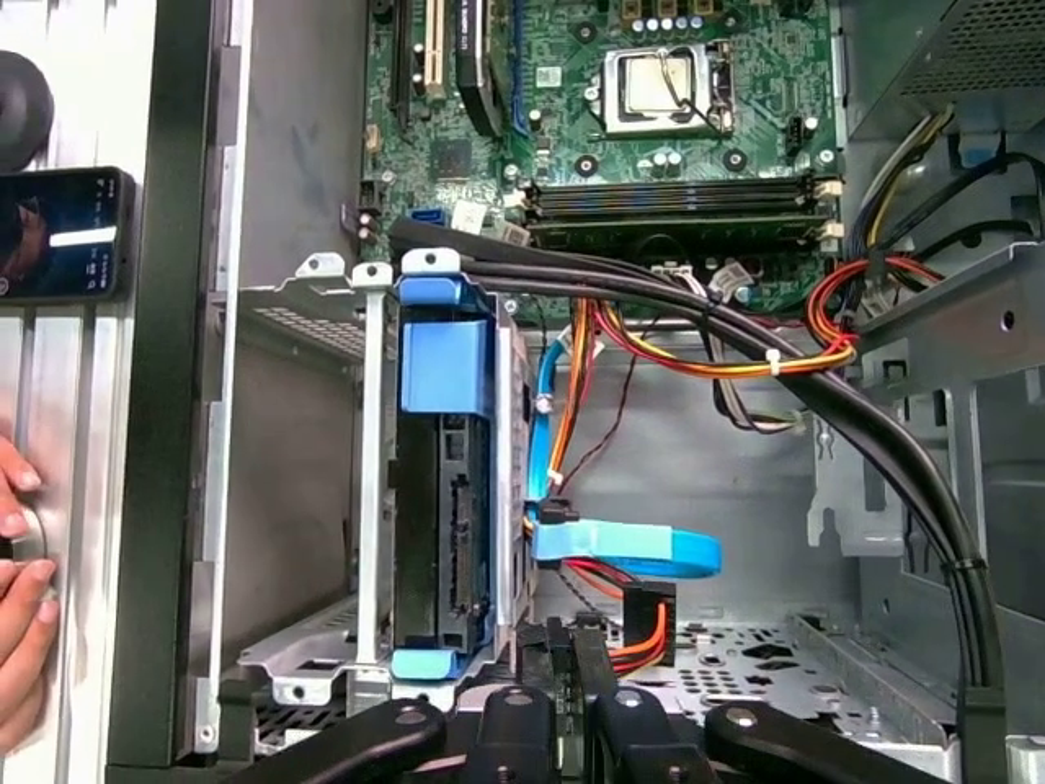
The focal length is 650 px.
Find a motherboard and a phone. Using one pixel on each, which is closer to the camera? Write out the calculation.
Motherboard: at (644, 131), depth ≈ 32.6 cm
Phone: at (62, 216), depth ≈ 36.9 cm
Compare the depths: 32.6 < 36.9
Closer: motherboard
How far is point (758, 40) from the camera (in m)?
0.328
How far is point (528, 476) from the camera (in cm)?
25.3
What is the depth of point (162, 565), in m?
0.172
